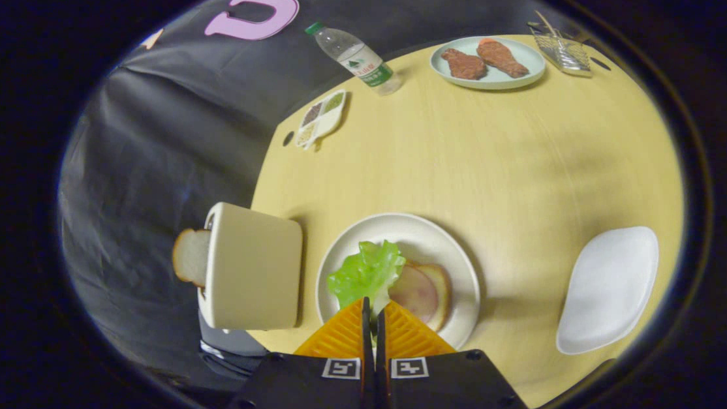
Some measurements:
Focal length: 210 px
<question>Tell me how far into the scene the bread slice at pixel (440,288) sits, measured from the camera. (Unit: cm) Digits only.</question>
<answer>18.2</answer>
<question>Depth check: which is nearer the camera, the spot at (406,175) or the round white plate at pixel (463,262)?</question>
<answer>round white plate at pixel (463,262)</answer>
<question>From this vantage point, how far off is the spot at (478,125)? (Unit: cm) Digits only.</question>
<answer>23.5</answer>
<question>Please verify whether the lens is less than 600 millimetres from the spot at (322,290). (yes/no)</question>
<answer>yes</answer>
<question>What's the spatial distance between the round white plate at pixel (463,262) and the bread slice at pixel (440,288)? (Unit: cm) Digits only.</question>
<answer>3.7</answer>
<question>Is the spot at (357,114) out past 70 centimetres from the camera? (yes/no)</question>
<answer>no</answer>
